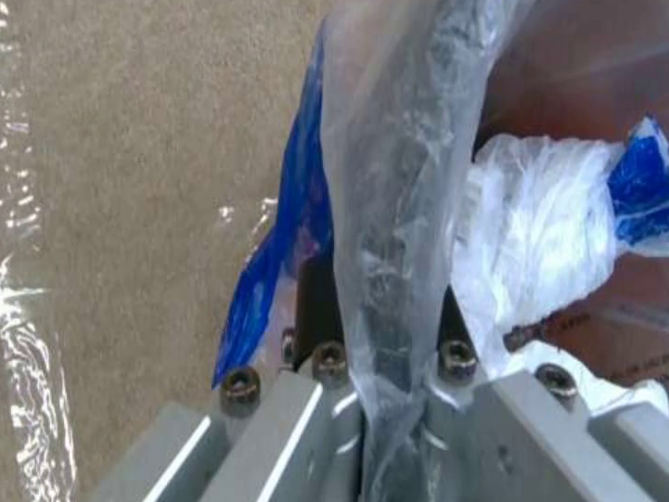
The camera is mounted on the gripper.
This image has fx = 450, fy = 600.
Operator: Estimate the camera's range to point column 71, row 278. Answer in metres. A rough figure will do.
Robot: Around 0.36 metres.
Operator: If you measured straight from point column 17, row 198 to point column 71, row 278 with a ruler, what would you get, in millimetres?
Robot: It's about 67 millimetres.
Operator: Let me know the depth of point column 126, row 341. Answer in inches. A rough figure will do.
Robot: It's about 15 inches away.
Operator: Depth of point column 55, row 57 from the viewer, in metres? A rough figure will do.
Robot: The depth is 0.38 metres.
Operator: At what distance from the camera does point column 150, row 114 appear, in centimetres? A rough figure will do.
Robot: That's 40 centimetres.
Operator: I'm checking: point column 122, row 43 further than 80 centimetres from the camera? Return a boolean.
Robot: false
